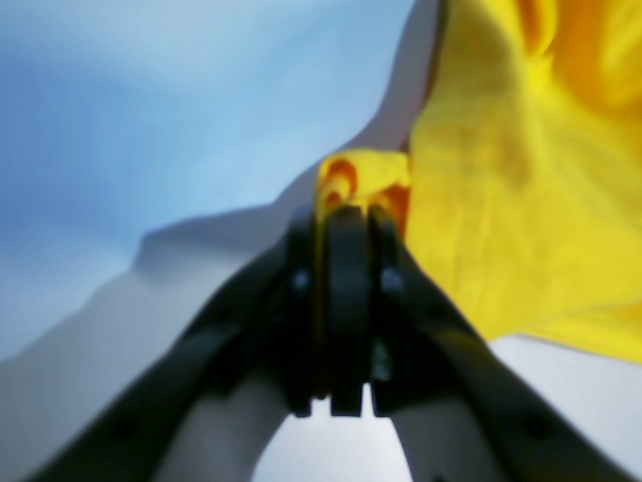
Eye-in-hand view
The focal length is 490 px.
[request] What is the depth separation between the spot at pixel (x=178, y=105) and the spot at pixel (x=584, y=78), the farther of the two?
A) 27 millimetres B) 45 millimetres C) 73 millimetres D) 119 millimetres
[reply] C) 73 millimetres
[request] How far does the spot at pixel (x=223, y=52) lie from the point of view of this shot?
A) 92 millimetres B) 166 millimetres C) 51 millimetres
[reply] B) 166 millimetres
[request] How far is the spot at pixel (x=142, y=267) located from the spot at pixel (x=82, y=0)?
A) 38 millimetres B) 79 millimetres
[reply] B) 79 millimetres
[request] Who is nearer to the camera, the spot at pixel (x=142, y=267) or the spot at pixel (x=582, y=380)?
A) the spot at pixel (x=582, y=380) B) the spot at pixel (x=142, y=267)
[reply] B) the spot at pixel (x=142, y=267)
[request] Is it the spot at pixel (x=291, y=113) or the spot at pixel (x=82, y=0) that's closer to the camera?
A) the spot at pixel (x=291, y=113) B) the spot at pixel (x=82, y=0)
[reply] B) the spot at pixel (x=82, y=0)
